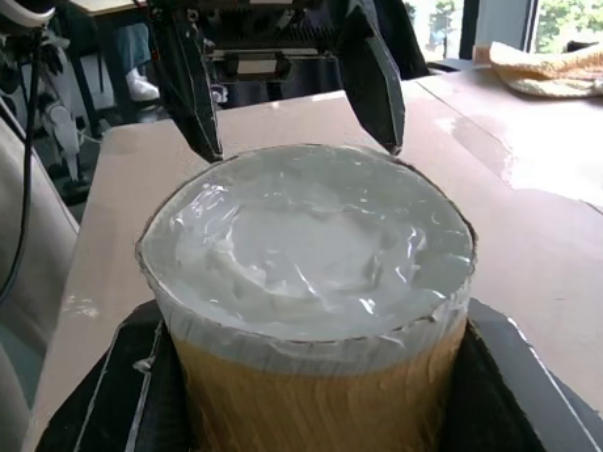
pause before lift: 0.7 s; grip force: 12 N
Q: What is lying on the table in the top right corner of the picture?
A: It looks like a folded orange and white cloth or towel.
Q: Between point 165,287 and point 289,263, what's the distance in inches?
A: 0.7 in
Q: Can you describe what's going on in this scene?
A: A gripper's dark jaws are around a round, tan container filled with a glossy, whitish substance. Another dark two-fingered gripper is just behind it, over a pale pinkish table. There are windows with greenery outside in the background.
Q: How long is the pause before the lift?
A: The pause before the lift is 0.7 s.
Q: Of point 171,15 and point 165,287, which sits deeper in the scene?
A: Point 171,15
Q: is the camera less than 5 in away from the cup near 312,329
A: Yep
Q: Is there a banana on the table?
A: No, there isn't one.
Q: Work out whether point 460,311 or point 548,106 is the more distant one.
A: Point 548,106
